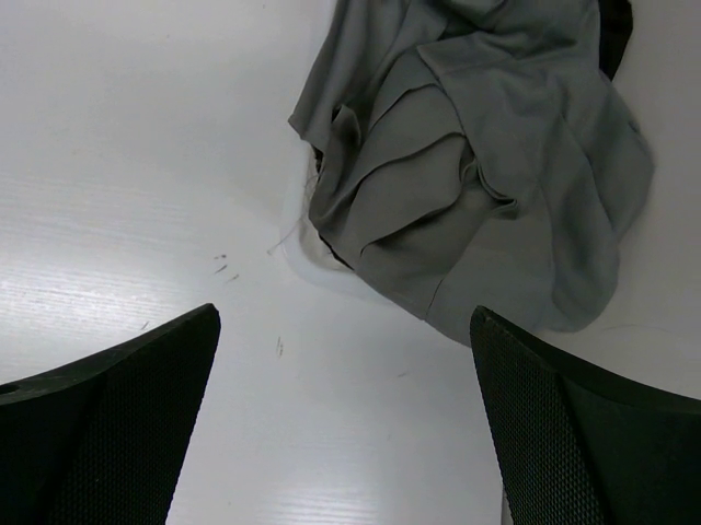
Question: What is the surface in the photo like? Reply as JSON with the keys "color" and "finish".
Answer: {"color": "white", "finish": "shiny"}

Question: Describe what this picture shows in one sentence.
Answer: A crumpled piece of dark grey fabric lies on a shiny white surface with a few dark scuff marks, seen between two black gripper fingers.

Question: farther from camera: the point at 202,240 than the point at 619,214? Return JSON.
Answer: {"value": true}

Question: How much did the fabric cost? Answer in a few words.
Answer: Can't tell from the photo.

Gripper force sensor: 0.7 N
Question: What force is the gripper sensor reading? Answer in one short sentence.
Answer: The gripper force sensor reads 0.7 N.

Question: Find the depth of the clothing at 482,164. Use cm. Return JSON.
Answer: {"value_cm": 38.4}

